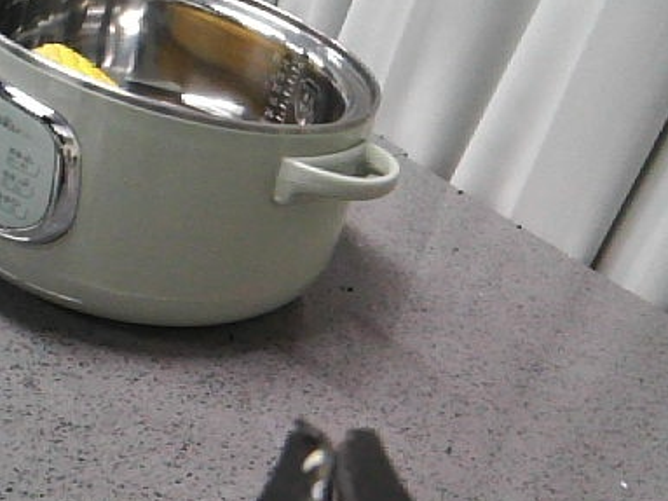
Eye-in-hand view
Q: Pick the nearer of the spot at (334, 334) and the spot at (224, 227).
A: The spot at (224, 227).
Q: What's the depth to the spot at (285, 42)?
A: 562 mm.
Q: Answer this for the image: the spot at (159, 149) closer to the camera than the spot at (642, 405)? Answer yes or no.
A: Yes.
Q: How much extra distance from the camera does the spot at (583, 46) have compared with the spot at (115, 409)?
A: 297 mm.
